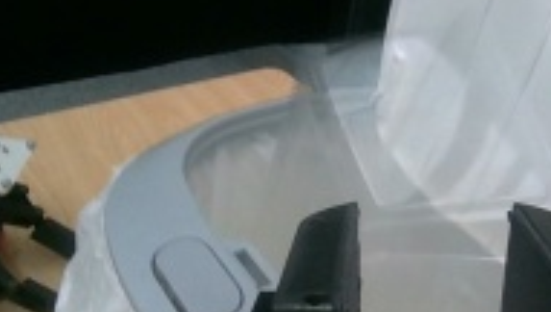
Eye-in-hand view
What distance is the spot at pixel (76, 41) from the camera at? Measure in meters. 1.63 metres.
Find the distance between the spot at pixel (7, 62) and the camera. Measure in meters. 1.58 metres.
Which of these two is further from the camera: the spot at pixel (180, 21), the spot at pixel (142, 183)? The spot at pixel (180, 21).
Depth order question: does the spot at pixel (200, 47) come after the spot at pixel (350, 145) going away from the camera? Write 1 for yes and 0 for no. 1
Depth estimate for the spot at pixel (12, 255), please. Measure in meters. 0.56 metres.
